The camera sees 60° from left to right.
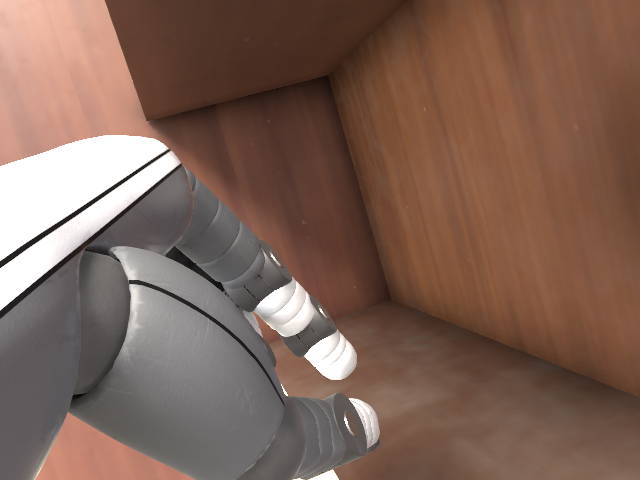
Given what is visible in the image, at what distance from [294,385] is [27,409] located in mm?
426

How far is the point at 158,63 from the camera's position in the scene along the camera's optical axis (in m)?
0.384

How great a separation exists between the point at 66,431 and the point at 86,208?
22.83 inches

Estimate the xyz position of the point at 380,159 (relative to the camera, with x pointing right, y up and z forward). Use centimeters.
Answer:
(6.2, 8.2, 56.0)

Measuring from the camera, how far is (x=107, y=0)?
0.257 m

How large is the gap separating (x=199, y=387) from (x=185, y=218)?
4.3 centimetres

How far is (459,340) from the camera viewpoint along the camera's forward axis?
468mm

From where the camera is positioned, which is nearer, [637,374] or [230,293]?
[230,293]

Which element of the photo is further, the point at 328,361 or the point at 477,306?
the point at 477,306

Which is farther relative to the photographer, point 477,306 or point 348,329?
point 348,329

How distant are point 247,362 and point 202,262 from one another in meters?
0.058

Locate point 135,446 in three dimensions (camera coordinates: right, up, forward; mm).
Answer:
(-31, -34, 91)

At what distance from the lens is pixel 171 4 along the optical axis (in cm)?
28.4

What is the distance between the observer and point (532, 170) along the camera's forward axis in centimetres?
33.4

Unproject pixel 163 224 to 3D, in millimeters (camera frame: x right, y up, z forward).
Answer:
(-31, 3, 111)

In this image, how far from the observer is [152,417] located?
8.6 cm

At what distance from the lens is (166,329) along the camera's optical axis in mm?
84

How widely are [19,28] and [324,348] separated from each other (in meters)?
0.544

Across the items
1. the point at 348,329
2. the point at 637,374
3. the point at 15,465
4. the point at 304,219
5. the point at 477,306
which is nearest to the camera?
the point at 15,465

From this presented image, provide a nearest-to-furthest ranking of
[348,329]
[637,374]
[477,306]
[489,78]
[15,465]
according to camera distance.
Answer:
1. [15,465]
2. [637,374]
3. [489,78]
4. [477,306]
5. [348,329]

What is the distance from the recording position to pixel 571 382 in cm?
34.4

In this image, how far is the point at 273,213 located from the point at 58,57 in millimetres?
272

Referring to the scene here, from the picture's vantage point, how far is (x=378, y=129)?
1.775 feet
